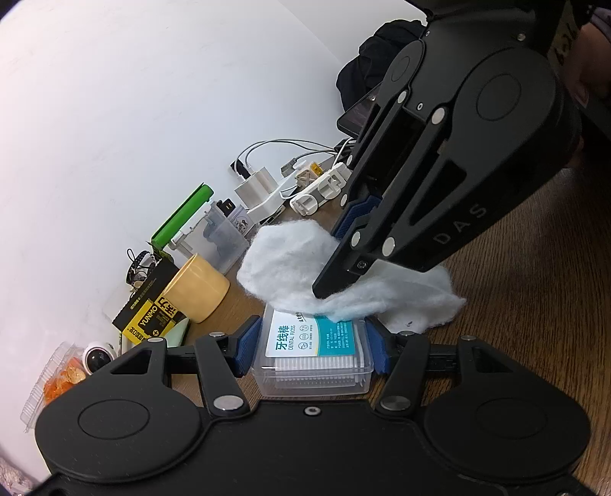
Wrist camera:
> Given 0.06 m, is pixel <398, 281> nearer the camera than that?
no
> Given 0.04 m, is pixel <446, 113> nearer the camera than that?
no
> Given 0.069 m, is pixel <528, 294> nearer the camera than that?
no
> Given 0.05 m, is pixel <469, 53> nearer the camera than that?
no
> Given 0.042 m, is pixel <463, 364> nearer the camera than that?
no
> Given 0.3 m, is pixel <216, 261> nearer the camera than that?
no
